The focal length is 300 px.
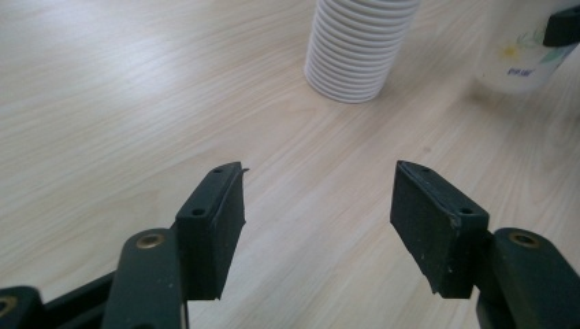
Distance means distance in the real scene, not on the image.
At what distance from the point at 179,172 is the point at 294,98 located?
0.367 ft

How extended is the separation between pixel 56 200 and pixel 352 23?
0.707ft

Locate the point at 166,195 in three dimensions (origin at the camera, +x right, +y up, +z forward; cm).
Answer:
(-7.6, -1.9, 18.1)

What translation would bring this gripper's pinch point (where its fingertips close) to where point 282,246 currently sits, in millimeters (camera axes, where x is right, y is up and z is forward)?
(-14, -40, 59)

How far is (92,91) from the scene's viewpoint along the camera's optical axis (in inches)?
8.77

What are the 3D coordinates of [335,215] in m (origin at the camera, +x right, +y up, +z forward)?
(0.029, -0.032, 0.189)

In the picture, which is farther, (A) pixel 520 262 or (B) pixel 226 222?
(B) pixel 226 222

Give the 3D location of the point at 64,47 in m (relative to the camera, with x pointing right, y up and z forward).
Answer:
(-0.190, 0.099, 0.248)

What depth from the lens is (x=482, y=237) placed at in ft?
0.22

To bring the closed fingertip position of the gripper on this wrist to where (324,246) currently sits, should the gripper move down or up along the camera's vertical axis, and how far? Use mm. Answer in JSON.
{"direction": "down", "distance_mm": 41}

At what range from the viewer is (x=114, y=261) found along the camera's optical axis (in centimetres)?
15.5

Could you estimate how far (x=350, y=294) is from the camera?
162mm

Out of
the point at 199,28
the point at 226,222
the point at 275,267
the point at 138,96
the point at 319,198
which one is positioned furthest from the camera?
the point at 199,28

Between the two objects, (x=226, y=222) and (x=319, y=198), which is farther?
(x=319, y=198)

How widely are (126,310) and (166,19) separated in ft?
1.01

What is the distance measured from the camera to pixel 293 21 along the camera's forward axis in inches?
12.87

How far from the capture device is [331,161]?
0.21 m

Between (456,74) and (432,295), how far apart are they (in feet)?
0.78

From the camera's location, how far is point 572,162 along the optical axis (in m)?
0.25

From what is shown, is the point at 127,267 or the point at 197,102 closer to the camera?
the point at 127,267

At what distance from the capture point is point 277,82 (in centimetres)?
25.8

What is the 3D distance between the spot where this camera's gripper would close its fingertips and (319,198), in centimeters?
8.3

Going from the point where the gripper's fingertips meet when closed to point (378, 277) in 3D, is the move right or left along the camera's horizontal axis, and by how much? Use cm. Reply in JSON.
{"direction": "right", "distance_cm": 4.1}

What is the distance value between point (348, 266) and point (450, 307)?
6.0 cm

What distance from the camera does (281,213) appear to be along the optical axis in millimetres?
185

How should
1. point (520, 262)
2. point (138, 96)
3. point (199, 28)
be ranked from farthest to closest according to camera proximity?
point (199, 28)
point (138, 96)
point (520, 262)

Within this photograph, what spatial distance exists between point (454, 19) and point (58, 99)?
0.44 metres
